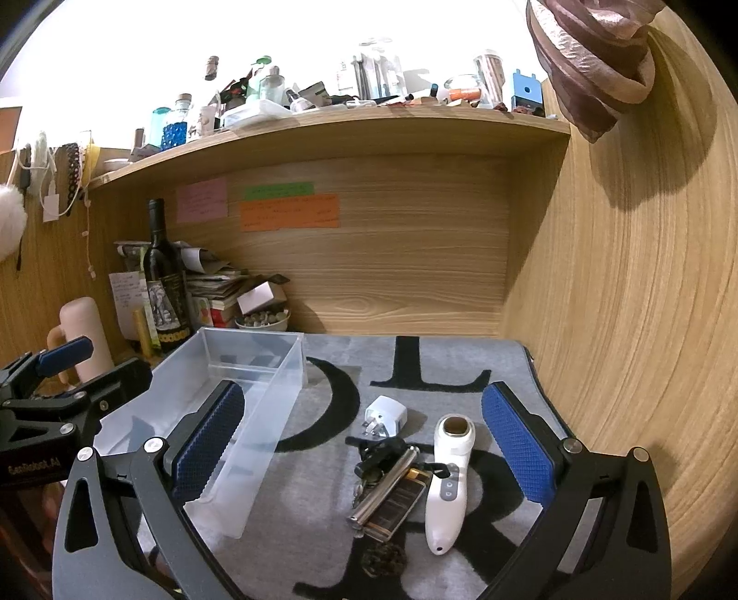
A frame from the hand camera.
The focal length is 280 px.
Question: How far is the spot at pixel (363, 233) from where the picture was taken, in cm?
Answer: 50.8cm

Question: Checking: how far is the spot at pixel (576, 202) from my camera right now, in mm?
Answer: 240mm

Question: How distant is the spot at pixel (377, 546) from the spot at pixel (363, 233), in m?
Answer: 0.470m

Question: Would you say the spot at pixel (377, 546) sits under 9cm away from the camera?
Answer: nope

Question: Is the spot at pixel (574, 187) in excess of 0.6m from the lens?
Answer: nope

